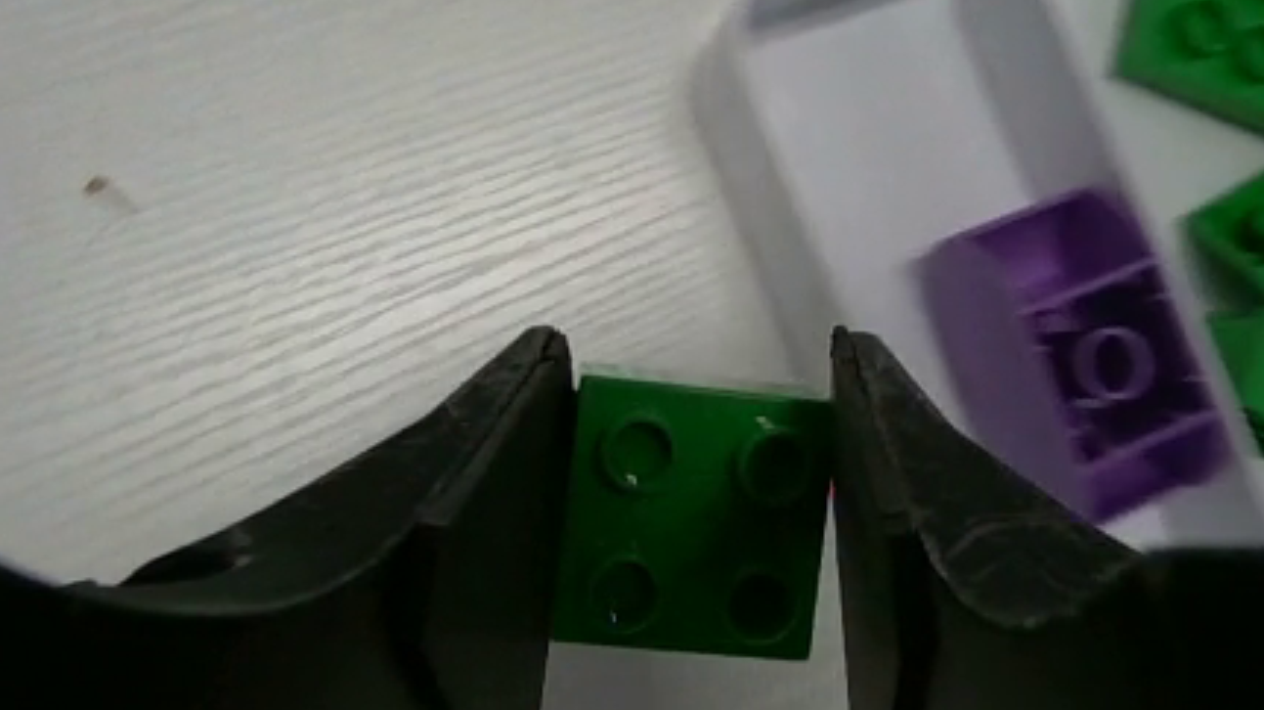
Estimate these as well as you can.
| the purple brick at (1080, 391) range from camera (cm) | 20.9 |
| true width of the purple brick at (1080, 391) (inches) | 1.8 |
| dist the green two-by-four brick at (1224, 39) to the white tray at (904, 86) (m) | 0.073 |
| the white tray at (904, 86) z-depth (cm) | 25.1 |
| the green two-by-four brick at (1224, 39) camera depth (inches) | 10.0 |
